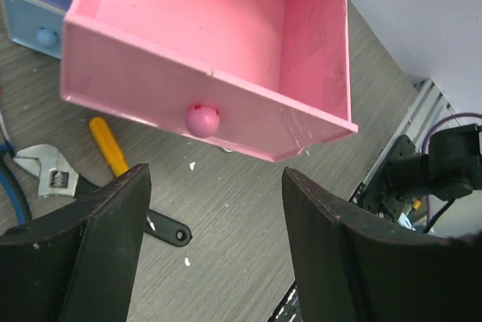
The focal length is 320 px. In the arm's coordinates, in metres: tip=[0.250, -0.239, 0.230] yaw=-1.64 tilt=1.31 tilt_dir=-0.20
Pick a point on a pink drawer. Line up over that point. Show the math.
Pink drawer: at (207, 39)
Spot straight below the gripper: (123, 225)
Error right in the picture ≈ 0.012 m
Error up in the picture ≈ 0.113 m
Picture right, in the arm's axes = (cos(yaw), sin(yaw)) = (cos(-1.64), sin(-1.64)) = (-0.069, -0.998)
Picture up, in the arm's axes = (-sin(yaw), cos(yaw)) = (0.998, -0.069)
Move = error right × picture right + error up × picture up = 0.012 × (-0.069, -0.998) + 0.113 × (0.998, -0.069) = (0.112, -0.020) m
Target = tip + move = (0.250, -0.239) + (0.112, -0.020) = (0.362, -0.259) m
Length of the move = √(0.112² + (-0.020)²) = 0.114 m
Lined up already (within 0.02 m)? 0.114 ≥ 0.02, so no
